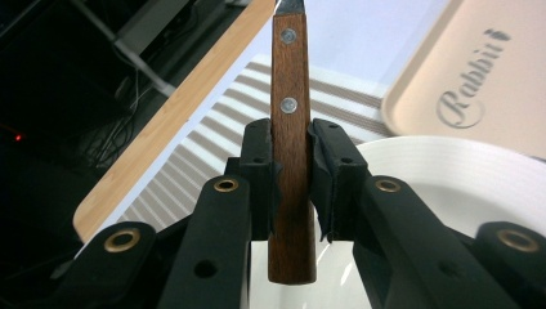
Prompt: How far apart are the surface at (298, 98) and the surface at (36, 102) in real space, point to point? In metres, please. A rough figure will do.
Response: 1.74 m

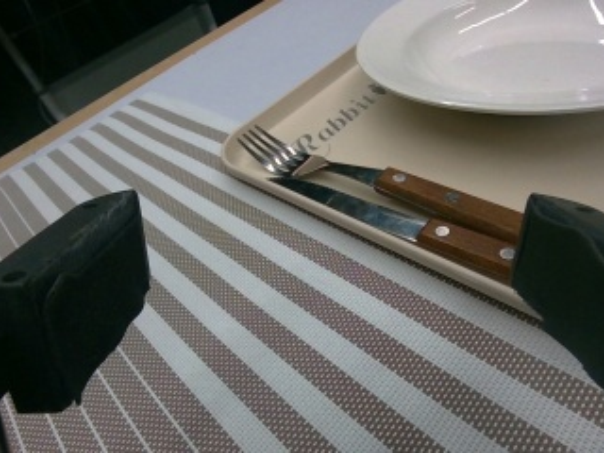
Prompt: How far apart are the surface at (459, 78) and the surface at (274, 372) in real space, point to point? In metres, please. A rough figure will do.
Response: 0.23 m

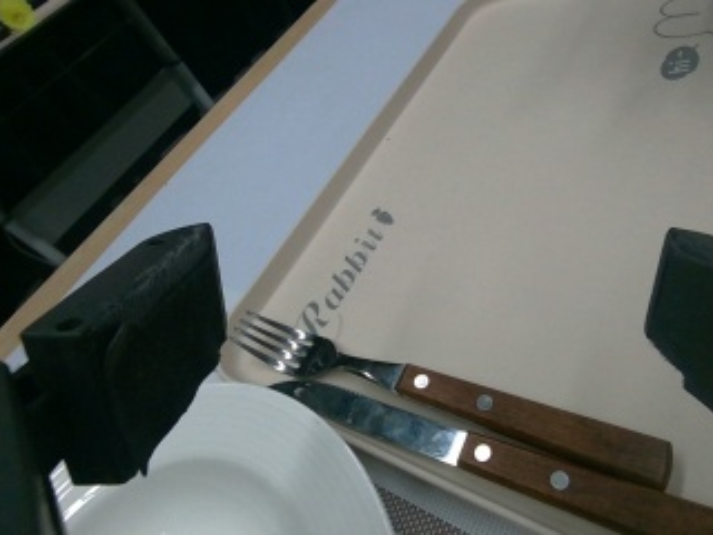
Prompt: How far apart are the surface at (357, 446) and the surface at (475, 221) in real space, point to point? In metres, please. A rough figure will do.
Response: 0.13 m

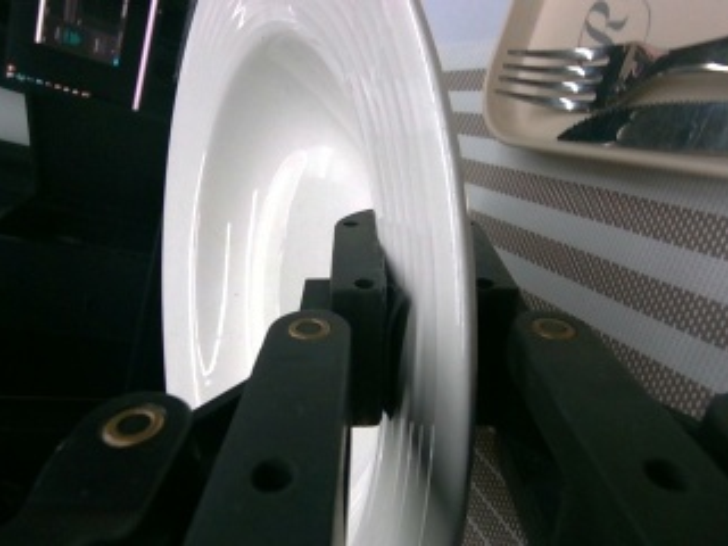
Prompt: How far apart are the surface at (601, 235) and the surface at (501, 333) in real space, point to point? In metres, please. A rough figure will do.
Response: 0.11 m

